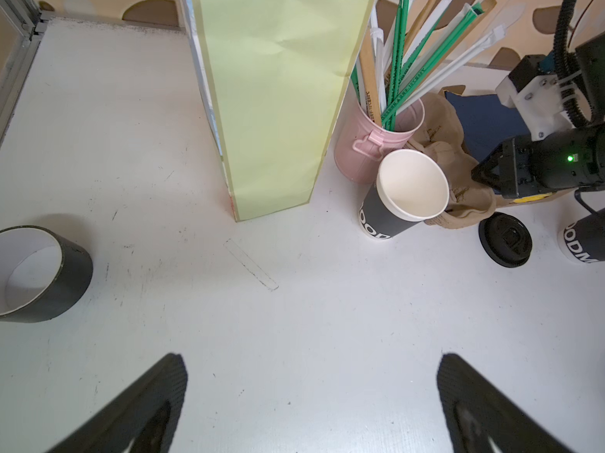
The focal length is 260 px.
Say whether the tape roll @ (x=19, y=275) appears up or down from the takeout coffee cup @ (x=405, y=199) in the image.
down
Should the gripper move to the right or to the left in order to pull away from the takeout coffee cup @ (x=405, y=199)?
left
Would moving the tape roll @ (x=19, y=275) left or right bring it to the horizontal centre of the image?
right
